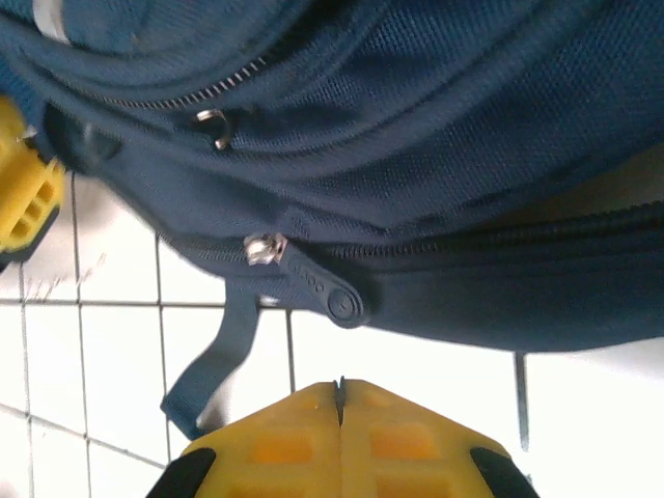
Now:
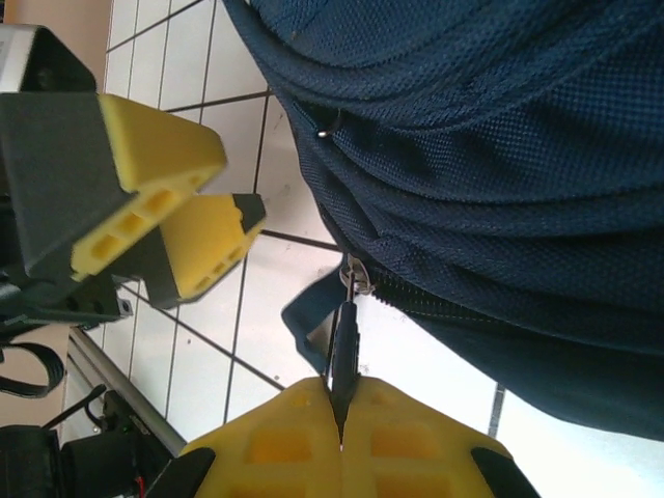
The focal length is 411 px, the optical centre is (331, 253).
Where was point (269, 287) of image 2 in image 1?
[106, 357]
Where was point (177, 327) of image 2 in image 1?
[31, 424]
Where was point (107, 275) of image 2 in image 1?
out of view
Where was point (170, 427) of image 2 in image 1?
out of view
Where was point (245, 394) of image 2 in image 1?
[104, 473]
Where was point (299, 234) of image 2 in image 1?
[121, 299]
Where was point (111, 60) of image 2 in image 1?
out of view
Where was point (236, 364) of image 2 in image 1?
[92, 446]
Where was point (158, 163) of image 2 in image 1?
out of view
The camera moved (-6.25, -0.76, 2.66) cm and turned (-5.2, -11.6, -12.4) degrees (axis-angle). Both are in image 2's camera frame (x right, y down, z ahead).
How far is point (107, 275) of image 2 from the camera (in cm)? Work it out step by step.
In image 1: out of view, so can't triangulate
Depth ≈ 18.7 cm
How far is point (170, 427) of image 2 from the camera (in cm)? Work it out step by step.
In image 1: out of view, so can't triangulate
Depth ≈ 38.8 cm
